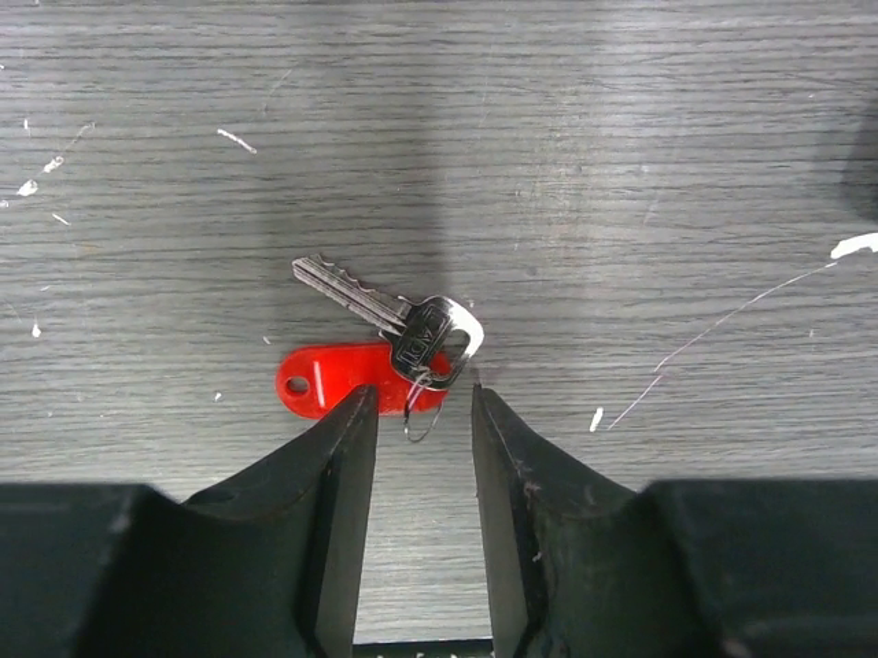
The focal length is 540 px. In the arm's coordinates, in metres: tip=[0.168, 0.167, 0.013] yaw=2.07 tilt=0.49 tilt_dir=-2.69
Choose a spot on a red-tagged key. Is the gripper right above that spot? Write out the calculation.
Red-tagged key: pixel (398, 317)
Spot straight below the gripper: (423, 396)
Error right in the image ≈ -0.007 m
Error up in the image ≈ 0.023 m
Image right, in the arm's axes = (cos(yaw), sin(yaw)) = (cos(2.07), sin(2.07)) = (-0.479, 0.878)
Image up, in the arm's axes = (-sin(yaw), cos(yaw)) = (-0.878, -0.479)
Move = error right × image right + error up × image up = -0.007 × (-0.479, 0.878) + 0.023 × (-0.878, -0.479) = (-0.017, -0.017) m
Target = tip + move = (0.168, 0.167) + (-0.017, -0.017) = (0.151, 0.150) m
Distance to move = √((-0.017)² + (-0.017)²) = 0.024 m
Lined up (within 0.02 m)? 0.024 ≥ 0.02, so no
